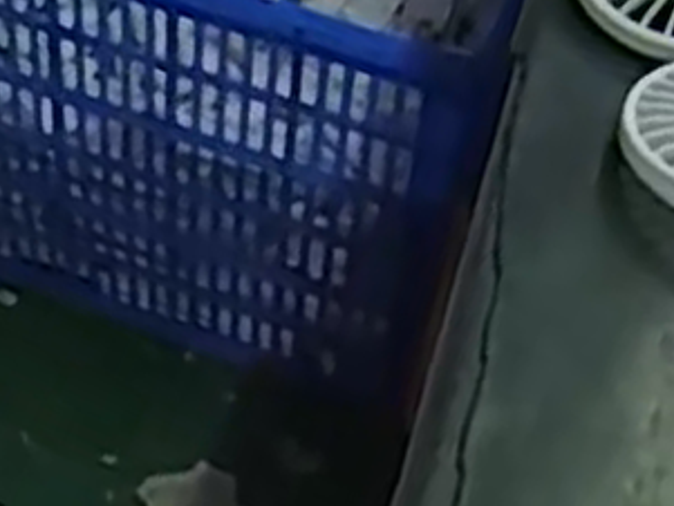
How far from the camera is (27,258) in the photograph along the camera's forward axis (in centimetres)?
130.8

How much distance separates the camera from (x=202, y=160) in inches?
45.46

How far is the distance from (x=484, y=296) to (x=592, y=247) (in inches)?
1.65

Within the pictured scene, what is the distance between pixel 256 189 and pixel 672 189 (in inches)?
28.69

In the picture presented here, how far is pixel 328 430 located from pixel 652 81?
0.818m

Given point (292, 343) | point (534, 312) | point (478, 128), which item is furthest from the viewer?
point (292, 343)

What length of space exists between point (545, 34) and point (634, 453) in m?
0.172

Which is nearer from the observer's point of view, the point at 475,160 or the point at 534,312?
the point at 534,312

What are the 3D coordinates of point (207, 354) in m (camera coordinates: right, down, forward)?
(-0.109, 0.086, 1.314)

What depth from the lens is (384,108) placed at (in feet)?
3.935

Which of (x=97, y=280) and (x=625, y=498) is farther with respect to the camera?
(x=97, y=280)

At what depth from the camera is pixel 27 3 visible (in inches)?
44.06

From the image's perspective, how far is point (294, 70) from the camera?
107.5 cm

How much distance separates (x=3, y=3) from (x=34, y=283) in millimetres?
286

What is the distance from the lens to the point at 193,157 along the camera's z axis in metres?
1.156

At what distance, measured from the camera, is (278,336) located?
1.272 meters

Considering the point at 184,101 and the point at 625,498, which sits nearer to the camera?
the point at 625,498

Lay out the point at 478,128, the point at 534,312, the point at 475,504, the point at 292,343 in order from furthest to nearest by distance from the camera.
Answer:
the point at 292,343, the point at 478,128, the point at 534,312, the point at 475,504

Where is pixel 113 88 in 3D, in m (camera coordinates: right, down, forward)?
(-0.165, -0.122, 1.147)

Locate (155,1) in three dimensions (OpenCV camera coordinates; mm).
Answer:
(-121, -169, 1038)

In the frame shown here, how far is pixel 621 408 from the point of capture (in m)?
0.416

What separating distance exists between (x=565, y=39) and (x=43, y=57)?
2.277 ft

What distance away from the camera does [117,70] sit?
3.721ft
